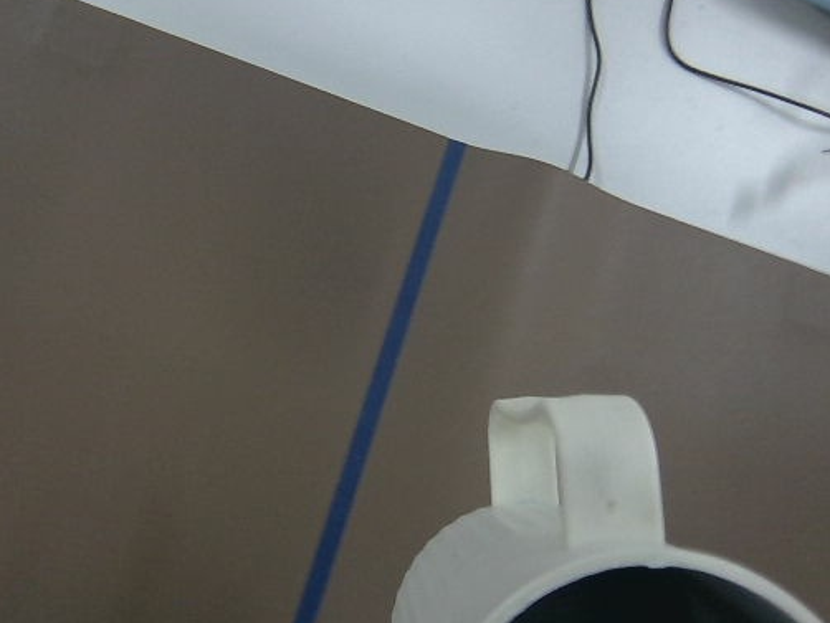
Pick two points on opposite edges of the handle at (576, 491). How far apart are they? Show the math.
True span ≈ 2.9 cm
Endpoints: (573, 397), (578, 544)
Span in pixels = sqrt((578 - 573)^2 + (544 - 397)^2) = 147 px
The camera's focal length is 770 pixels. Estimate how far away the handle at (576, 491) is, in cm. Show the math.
Depth = focal length * true span / span in pixels = 770 * 2.9 / 147 = 15.2 cm
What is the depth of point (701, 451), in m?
0.406
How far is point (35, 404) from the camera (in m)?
0.383
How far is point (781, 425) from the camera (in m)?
0.412
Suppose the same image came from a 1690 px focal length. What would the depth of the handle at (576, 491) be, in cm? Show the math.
Depth = focal length * true span / span in pixels = 1690 * 2.9 / 147 = 33.3 cm
